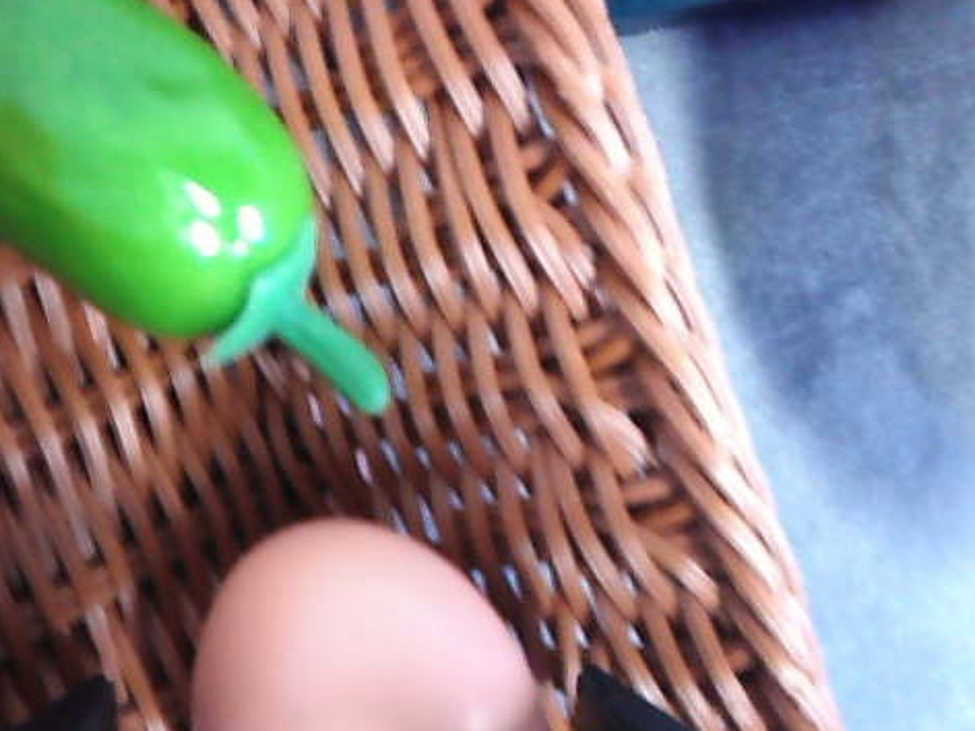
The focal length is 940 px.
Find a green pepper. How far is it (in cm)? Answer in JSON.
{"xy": [87, 129], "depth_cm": 9.7}
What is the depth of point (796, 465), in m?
0.22
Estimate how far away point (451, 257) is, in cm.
12.3
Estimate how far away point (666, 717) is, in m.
0.11
